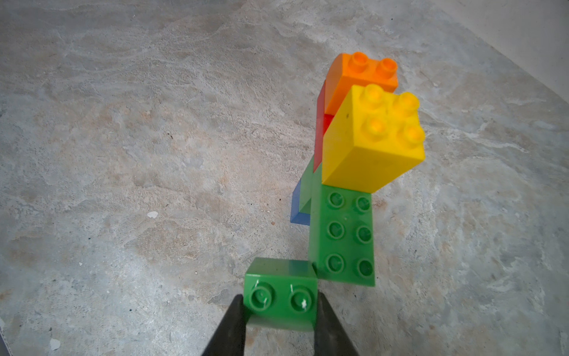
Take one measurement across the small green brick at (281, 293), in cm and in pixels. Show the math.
True size ≈ 3.2 cm
Edges: (243, 291), (317, 296)
Size in pixels = √((317 - 243)² + (296 - 291)²) = 74 px
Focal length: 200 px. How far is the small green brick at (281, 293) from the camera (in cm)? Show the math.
Distance = focal length × true size / size in pixels = 200 × 3.2 / 74 = 8.6 cm
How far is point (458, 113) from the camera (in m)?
0.297
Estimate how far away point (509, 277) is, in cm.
21.9
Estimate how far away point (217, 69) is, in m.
0.272
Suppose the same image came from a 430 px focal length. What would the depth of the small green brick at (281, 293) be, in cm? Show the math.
Distance = focal length × true size / size in pixels = 430 × 3.2 / 74 = 18.6 cm
